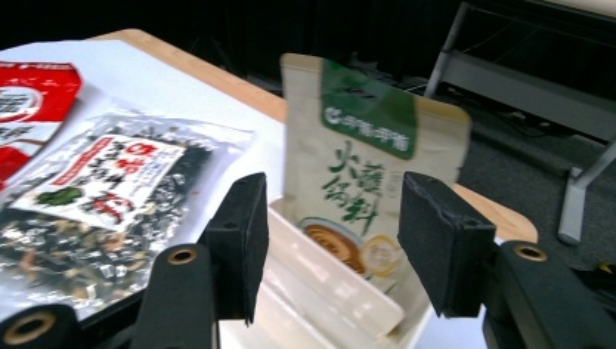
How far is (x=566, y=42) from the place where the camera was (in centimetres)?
149.1

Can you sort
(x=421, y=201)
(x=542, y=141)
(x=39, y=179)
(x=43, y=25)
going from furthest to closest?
1. (x=542, y=141)
2. (x=43, y=25)
3. (x=39, y=179)
4. (x=421, y=201)

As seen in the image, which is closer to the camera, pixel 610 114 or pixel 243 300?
pixel 243 300

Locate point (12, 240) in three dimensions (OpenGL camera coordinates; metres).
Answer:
(-0.235, -0.052, -0.251)

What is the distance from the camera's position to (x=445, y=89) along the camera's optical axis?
6.426 feet

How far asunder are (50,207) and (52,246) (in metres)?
0.04

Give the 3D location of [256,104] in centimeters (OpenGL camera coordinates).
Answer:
(-7.9, 10.8, -49.1)

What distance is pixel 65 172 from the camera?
31.1 centimetres

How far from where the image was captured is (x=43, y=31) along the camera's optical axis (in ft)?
3.66

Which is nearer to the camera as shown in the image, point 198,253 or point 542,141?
point 198,253

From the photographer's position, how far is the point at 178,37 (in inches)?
60.73

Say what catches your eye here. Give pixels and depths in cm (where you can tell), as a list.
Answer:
- clear bag (89, 197)
- green label (364, 181): 21.9 cm
- cream tray (327, 292)

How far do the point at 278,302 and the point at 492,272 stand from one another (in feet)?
0.53

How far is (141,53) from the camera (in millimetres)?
544

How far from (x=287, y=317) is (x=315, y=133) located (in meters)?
0.12

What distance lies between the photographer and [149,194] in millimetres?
297

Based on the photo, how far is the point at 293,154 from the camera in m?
0.25

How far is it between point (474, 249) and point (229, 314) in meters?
0.06
